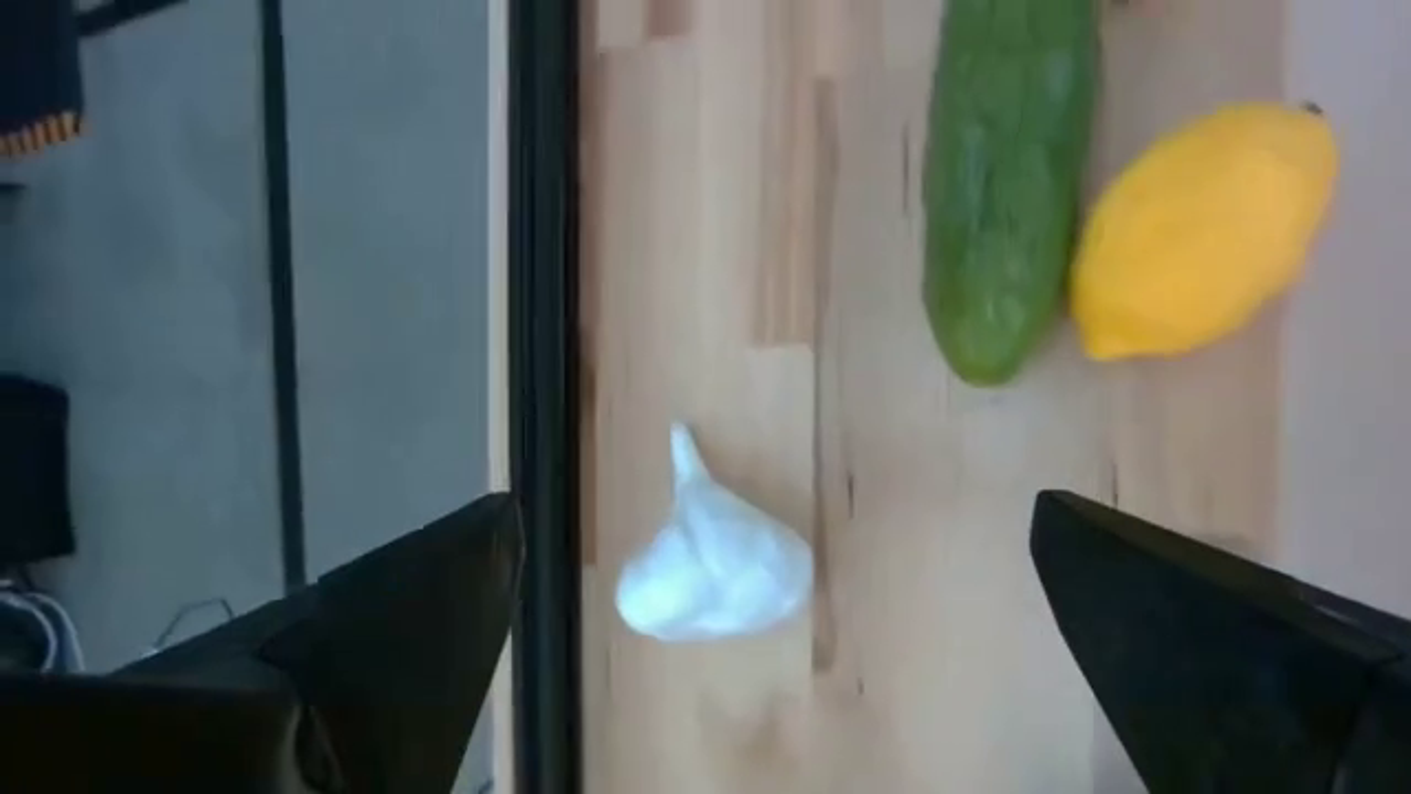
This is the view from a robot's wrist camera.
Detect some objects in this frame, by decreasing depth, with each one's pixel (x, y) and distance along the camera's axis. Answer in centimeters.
- white garlic bulb: [719, 565]; 20.8 cm
- green cucumber: [1015, 82]; 18.3 cm
- yellow lemon: [1211, 223]; 16.2 cm

